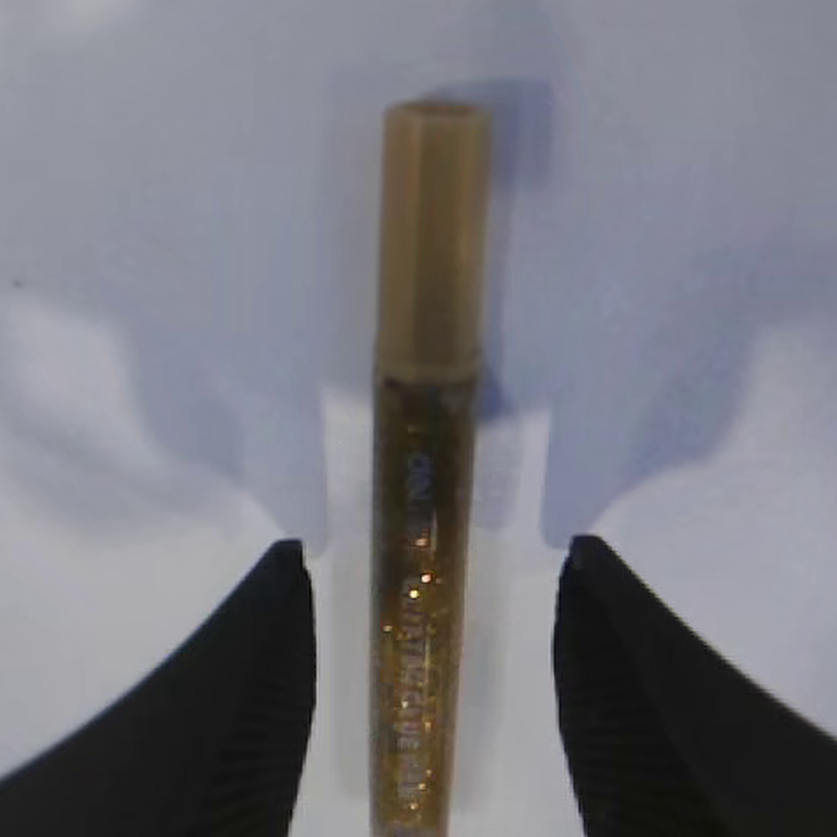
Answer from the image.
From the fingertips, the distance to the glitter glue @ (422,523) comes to 0.6 cm.
